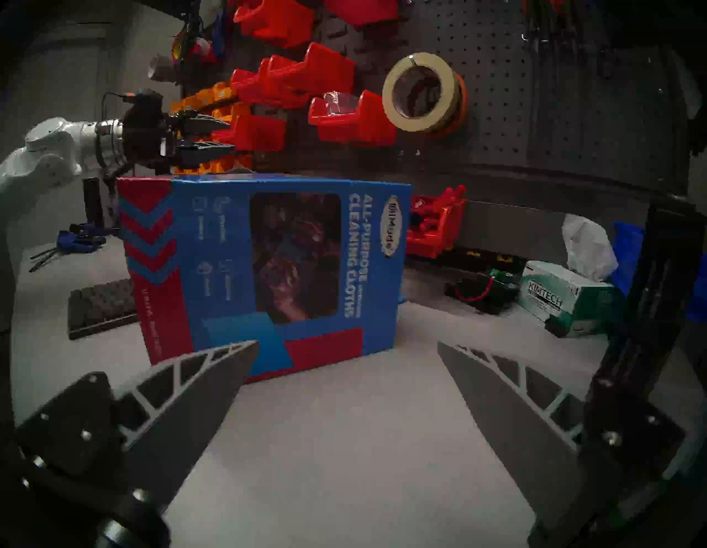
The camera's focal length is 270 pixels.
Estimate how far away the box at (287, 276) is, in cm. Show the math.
Real size ≈ 23.3 cm
Edges: (132, 279), (401, 274)
Size in pixels = √((401 - 132)² + (279 - 274)²) = 269 px
Distance = focal length × real size / size in pixels = 270 × 23.3 / 269 = 23.4 cm
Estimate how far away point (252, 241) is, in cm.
20.0
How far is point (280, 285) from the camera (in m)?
0.221
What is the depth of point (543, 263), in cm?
39.8
